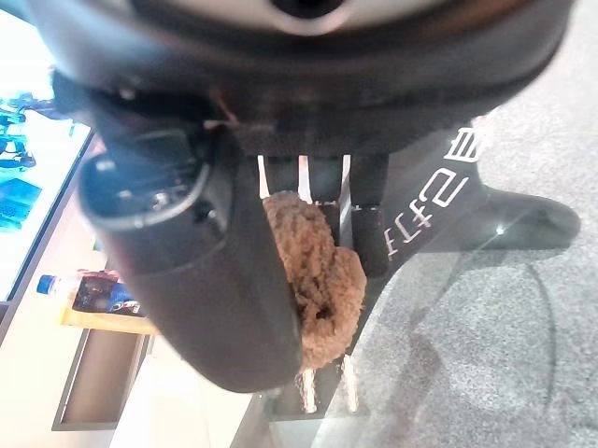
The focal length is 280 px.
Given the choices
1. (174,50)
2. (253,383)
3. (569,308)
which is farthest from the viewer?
(569,308)

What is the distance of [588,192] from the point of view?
38.2cm

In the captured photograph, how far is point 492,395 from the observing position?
40.5cm

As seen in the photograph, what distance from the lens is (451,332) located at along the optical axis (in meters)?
0.49

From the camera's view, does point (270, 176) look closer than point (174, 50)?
No

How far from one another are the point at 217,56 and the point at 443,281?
57.2cm

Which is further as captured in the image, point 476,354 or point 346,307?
point 476,354

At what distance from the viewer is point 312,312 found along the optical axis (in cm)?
8.5

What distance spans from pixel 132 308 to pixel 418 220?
1.546 ft

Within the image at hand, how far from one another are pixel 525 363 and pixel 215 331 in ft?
1.60

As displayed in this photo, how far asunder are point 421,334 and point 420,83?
0.57 meters

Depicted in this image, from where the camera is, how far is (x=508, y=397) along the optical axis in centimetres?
38.9

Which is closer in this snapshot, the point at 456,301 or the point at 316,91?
the point at 316,91

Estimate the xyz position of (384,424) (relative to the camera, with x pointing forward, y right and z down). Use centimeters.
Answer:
(54.1, 16.5, 36.6)

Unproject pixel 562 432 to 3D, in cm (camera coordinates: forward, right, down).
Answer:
(33.1, 31.9, 24.1)

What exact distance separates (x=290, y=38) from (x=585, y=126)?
0.57 meters

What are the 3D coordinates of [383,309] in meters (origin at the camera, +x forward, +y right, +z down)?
(0.618, 0.187, 0.166)

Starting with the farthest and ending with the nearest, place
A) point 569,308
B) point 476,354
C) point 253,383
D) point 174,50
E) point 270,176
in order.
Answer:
1. point 476,354
2. point 569,308
3. point 270,176
4. point 253,383
5. point 174,50

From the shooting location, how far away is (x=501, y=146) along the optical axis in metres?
0.50

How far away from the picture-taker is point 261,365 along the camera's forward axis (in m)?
0.08

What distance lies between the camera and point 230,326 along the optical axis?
64 millimetres

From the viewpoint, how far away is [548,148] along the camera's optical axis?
1.435ft

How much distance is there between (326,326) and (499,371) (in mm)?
464
